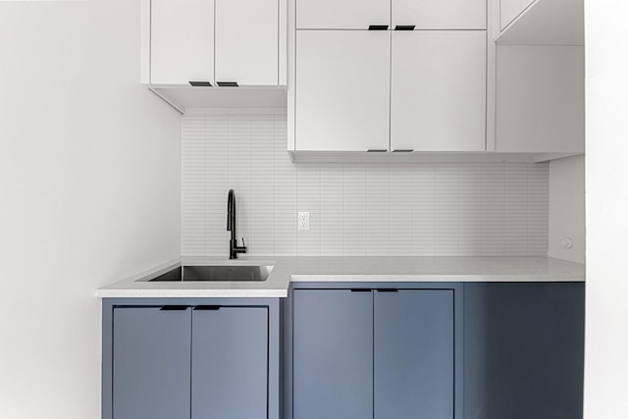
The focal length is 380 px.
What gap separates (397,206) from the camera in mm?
2217

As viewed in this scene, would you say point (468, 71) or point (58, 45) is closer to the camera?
point (58, 45)

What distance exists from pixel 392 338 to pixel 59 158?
4.57 ft

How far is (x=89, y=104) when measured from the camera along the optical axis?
1.30 metres

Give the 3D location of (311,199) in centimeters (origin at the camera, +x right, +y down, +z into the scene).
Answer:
(-1, -6, 222)

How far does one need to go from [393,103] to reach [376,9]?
17.9 inches

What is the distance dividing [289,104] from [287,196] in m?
0.59

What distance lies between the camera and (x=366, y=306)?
1631 millimetres

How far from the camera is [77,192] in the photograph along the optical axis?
123cm

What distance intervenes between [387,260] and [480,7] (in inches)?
52.2

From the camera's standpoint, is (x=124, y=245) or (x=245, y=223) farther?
(x=245, y=223)

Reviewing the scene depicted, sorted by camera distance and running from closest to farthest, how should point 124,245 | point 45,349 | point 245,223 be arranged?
point 45,349 < point 124,245 < point 245,223

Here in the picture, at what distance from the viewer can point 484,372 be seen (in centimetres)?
164

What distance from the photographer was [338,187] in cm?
221

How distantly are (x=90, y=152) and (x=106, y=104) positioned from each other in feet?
0.70

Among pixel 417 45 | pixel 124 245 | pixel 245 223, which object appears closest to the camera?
pixel 124 245

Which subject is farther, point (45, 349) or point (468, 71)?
point (468, 71)

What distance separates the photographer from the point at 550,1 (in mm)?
1462

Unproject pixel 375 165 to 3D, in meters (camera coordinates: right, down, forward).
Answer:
(0.35, -0.26, 2.21)

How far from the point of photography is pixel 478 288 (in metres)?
1.63

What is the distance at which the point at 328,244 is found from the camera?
2219 mm

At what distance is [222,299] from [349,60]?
4.05ft

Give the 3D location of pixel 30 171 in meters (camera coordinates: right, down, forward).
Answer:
(-0.76, -0.10, 1.03)
